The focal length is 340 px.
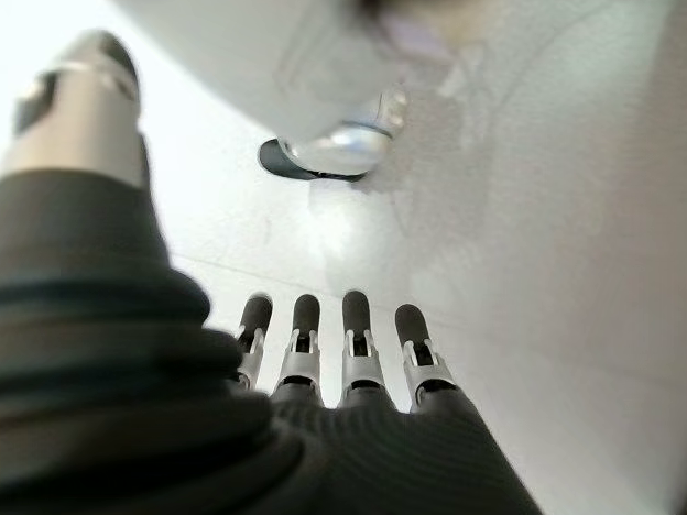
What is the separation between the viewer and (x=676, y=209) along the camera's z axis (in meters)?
0.709

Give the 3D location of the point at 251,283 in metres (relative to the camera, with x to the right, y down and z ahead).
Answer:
(-0.190, 0.054, 0.703)

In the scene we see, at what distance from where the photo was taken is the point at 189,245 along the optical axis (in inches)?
26.80

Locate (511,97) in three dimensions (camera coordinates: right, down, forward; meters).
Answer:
(0.307, -0.297, 0.659)

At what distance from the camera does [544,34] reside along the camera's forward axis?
2.084ft

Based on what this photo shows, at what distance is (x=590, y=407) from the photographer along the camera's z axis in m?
0.778

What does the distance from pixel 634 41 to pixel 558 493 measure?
89.5cm

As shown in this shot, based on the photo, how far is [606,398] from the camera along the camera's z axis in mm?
776

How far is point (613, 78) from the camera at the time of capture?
655 millimetres

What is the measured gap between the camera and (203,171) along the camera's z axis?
65.4cm

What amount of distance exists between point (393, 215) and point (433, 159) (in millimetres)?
130

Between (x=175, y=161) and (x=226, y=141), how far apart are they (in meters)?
0.107

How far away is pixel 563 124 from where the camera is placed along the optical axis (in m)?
0.670

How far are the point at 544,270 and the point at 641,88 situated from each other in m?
0.362

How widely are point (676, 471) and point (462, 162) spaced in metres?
0.807

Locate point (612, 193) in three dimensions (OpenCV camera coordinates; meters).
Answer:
(0.500, -0.123, 0.696)

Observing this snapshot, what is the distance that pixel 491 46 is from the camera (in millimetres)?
642

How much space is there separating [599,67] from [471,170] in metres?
0.273
